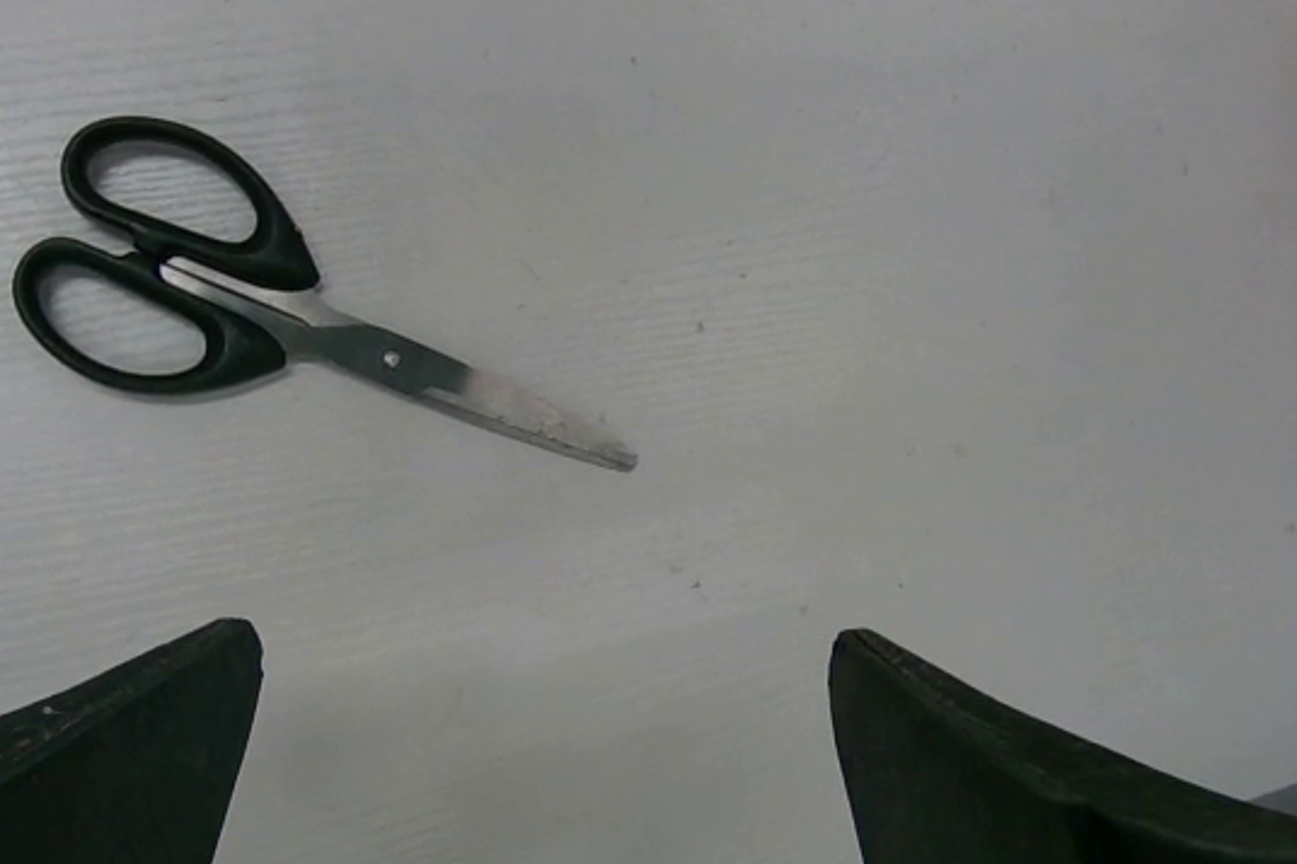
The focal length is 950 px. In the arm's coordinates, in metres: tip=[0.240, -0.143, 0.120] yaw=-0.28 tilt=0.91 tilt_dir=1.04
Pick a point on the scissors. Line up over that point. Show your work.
Scissors: pixel (252, 296)
Spot straight below the gripper: (434, 593)
Gap right in the image ≈ -0.045 m
Gap up in the image ≈ 0.074 m
Image right, in the arm's axes = (cos(yaw), sin(yaw)) = (cos(-0.28), sin(-0.28)) = (0.961, -0.276)
Image up, in the arm's axes = (-sin(yaw), cos(yaw)) = (0.276, 0.961)
Move = gap right * image right + gap up * image up = -0.045 * (0.961, -0.276) + 0.074 * (0.276, 0.961) = (-0.023, 0.084) m
New position = tip + move = (0.240, -0.143) + (-0.023, 0.084) = (0.217, -0.059) m
Length of the move = sqrt((-0.023)^2 + 0.084^2) = 0.087 m
Lined up before the move (within 0.02 m)? 0.087 >= 0.02, so no
